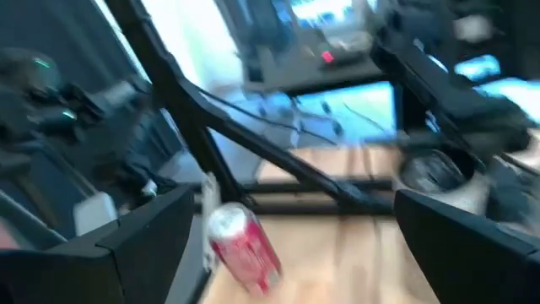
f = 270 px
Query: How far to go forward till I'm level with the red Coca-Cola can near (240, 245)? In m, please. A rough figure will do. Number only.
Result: 0.16
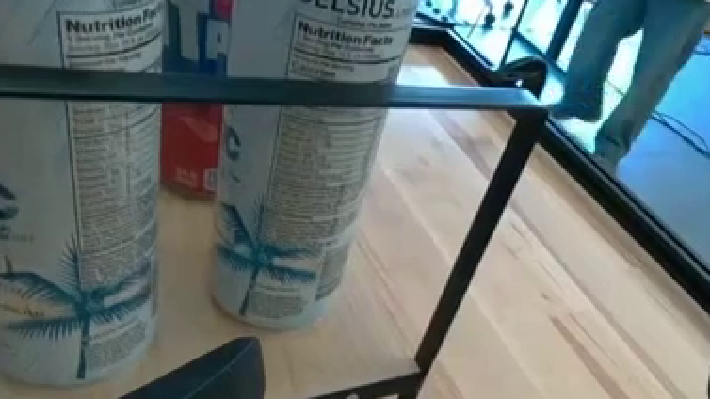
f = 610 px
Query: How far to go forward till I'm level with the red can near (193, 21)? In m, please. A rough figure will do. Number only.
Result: 0.18
